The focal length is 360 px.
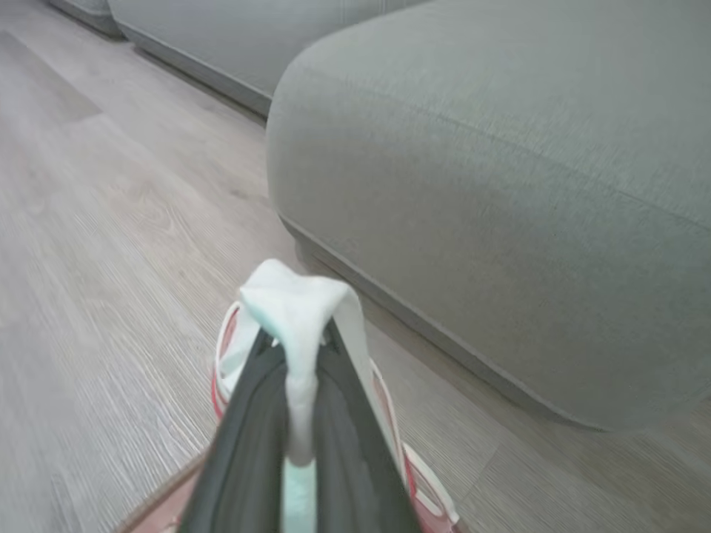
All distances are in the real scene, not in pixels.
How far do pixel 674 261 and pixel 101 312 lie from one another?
71.6 centimetres

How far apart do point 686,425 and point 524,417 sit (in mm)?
238

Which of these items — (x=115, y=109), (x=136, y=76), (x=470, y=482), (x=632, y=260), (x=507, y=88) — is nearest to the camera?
(x=632, y=260)

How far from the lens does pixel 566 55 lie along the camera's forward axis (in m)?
0.413

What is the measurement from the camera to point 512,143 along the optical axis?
33.8cm

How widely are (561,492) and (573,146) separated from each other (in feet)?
1.363

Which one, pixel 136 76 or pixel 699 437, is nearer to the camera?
pixel 699 437

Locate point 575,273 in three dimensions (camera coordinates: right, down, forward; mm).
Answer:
(186, 6, 331)

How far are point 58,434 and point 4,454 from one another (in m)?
0.068

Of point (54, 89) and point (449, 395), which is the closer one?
point (449, 395)

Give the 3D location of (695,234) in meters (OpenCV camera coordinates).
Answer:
(0.258, -0.025, 0.296)

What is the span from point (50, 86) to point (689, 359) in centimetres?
165.2

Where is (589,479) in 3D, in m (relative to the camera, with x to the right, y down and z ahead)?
(0.295, 0.270, 0.490)

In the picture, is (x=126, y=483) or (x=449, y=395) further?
(x=449, y=395)

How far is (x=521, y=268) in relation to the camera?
1.154ft

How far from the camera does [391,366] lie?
1.829 ft

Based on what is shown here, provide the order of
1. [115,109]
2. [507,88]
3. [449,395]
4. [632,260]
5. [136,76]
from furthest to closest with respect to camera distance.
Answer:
[136,76] > [115,109] > [449,395] > [507,88] > [632,260]

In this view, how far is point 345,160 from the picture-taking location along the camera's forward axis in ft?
1.384

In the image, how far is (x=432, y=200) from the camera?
1.232ft

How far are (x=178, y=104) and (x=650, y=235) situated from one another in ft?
3.797

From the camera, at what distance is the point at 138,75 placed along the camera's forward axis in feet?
3.755

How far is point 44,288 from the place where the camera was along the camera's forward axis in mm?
562

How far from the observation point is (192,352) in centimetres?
52.8
